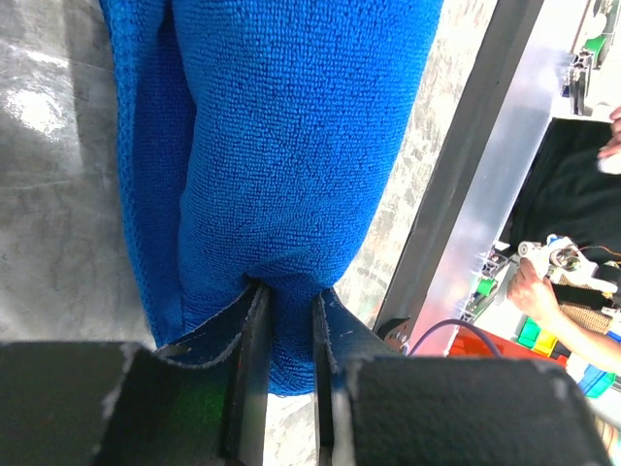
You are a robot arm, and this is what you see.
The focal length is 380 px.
which nearer point <212, 128> vs point <301, 423>	Point <212, 128>
point <407, 179>/point <415, 49> closer to camera	Point <415, 49>
depth at point <450, 220>	41.8 cm
camera-to-point <376, 63> distance	9.3 cm
point <327, 209> camera distance	11.3 cm
